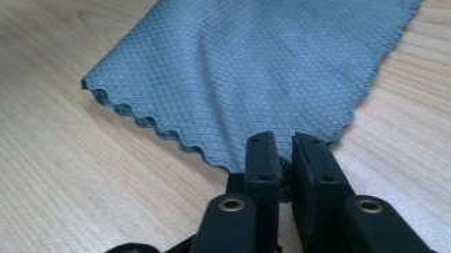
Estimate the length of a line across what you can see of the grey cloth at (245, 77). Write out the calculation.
Actual size ≈ 12.6 cm
Endpoints: (85, 77), (373, 77)
Size in pixels = 373 − 85 = 288 px
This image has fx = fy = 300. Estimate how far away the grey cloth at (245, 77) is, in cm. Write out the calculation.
Distance from the camera = focal length × actual size / size in pixels = 300 × 12.6 / 288 = 13.1 cm
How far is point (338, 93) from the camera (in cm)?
13.1
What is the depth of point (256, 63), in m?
0.13
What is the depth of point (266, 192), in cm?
7.4
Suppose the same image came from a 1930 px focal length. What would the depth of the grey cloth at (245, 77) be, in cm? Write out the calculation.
Distance from the camera = focal length × actual size / size in pixels = 1930 × 12.6 / 288 = 84.4 cm
